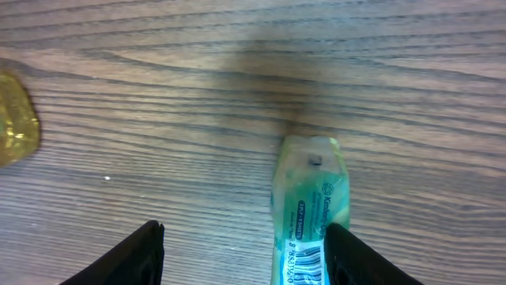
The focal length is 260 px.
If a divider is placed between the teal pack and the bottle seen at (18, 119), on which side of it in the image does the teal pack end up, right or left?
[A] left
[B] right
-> B
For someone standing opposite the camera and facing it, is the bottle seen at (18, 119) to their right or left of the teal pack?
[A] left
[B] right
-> B
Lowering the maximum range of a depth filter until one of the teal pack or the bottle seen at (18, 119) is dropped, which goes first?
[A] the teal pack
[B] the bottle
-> B
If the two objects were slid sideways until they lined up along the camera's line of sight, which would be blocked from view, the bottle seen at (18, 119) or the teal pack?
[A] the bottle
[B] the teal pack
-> A
